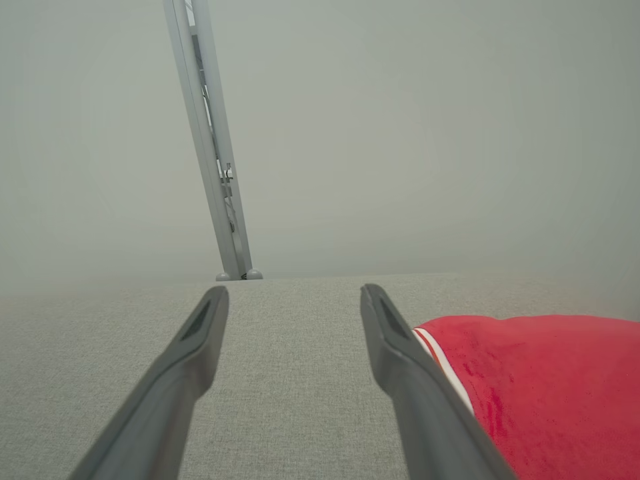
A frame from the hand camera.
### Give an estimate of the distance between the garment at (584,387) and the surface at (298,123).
60.9 cm

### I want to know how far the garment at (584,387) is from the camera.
21.8 cm

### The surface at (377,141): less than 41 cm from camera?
no

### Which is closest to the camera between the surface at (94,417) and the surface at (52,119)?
the surface at (94,417)

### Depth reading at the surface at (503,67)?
63.3 cm

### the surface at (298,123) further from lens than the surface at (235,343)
yes

